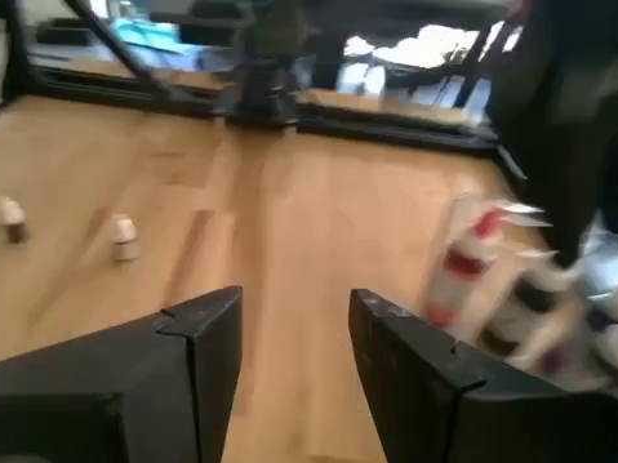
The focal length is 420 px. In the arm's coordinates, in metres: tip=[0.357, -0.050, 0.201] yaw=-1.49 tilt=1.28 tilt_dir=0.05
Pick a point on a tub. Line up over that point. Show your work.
Tub: pixel (539, 297)
Going straight down, the gripper lands: below the picture
Offset right in the picture: about 0.219 m
Offset up in the picture: about 0.151 m
Picture right, in the arm's axes = (cos(yaw), sin(yaw)) = (cos(-1.49), sin(-1.49)) = (0.081, -0.997)
Picture up, in the arm's axes = (-sin(yaw), cos(yaw)) = (0.997, 0.081)
Move = offset right * picture right + offset up * picture up = 0.219 * (0.081, -0.997) + 0.151 * (0.997, 0.081) = (0.168, -0.206) m
Goal = tip + move = (0.357, -0.050) + (0.168, -0.206) = (0.525, -0.256) m
Length of the move = sqrt(0.168^2 + (-0.206)^2) = 0.266 m
Lined up already (within 0.02 m)? 0.266 >= 0.02, so no
